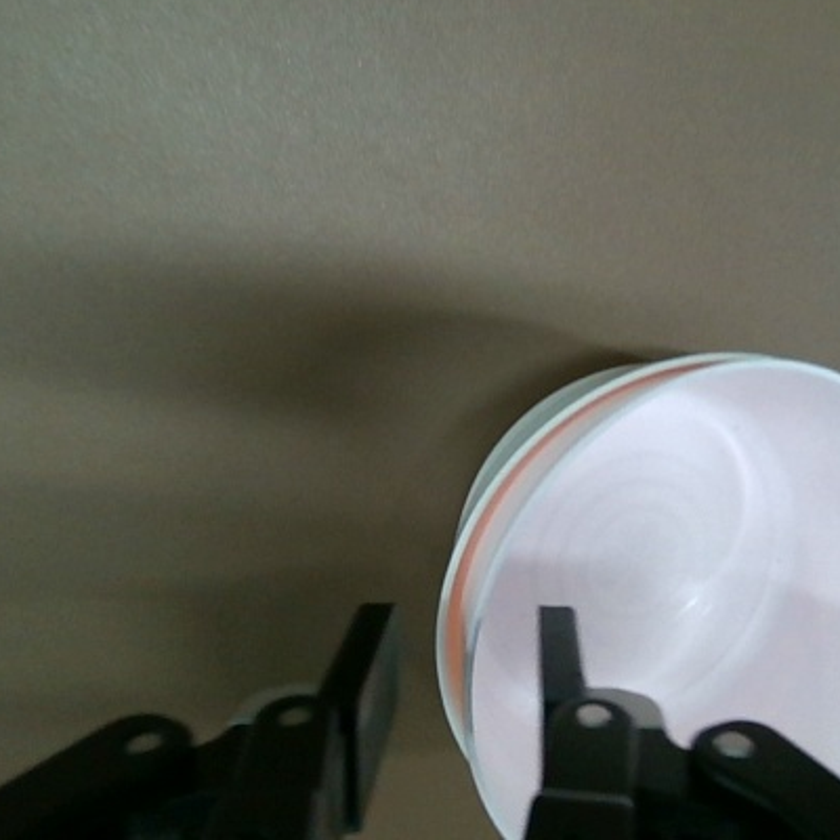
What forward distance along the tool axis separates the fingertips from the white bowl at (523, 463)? 2.0cm
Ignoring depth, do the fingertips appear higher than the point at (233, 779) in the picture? yes
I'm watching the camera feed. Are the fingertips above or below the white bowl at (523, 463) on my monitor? below
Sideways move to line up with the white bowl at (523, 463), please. right by 1.2cm
